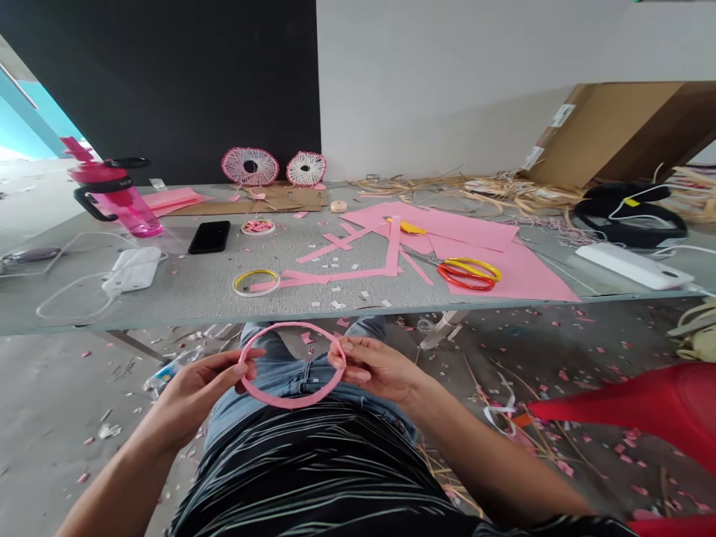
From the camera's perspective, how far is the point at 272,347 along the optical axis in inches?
24.89

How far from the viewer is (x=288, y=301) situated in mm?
399

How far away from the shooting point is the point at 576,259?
0.580 meters

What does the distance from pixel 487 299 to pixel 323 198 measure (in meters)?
0.643

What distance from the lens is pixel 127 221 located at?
535 mm

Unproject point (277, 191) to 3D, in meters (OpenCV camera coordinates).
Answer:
(-0.298, -0.380, 0.841)

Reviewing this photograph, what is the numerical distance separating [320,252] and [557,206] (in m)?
0.791

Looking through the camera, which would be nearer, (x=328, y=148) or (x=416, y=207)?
(x=416, y=207)

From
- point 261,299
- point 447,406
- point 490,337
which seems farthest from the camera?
point 490,337

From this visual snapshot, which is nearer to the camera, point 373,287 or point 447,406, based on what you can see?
point 447,406

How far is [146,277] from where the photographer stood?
0.405 meters

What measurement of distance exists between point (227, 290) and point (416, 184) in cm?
85.8

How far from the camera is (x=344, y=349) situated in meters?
0.290

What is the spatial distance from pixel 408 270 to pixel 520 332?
1.325 metres

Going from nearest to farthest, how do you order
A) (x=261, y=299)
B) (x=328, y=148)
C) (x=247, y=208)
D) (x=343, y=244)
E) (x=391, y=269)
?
(x=261, y=299)
(x=391, y=269)
(x=343, y=244)
(x=247, y=208)
(x=328, y=148)

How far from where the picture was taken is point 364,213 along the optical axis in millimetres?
721

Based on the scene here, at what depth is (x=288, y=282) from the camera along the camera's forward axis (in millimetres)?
440

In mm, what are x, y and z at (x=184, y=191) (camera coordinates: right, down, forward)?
(-654, -388, 819)

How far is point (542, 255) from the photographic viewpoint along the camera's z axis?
583mm

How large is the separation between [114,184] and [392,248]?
62.2 cm

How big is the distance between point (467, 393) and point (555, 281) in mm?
881

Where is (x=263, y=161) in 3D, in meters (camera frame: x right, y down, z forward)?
(-0.351, -0.526, 0.835)

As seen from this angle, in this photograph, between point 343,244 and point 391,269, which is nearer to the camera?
point 391,269
